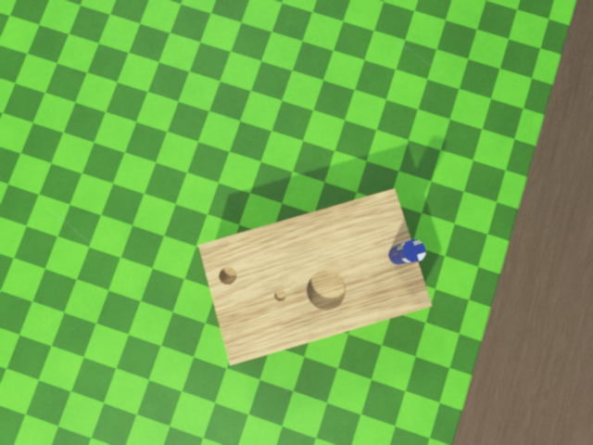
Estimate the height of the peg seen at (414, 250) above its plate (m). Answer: 0.06
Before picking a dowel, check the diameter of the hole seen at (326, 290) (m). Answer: 0.03
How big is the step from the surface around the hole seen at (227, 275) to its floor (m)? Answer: 0.01
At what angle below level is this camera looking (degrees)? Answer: 83
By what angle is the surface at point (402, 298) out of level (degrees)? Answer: 0
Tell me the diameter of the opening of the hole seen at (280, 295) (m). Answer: 0.01
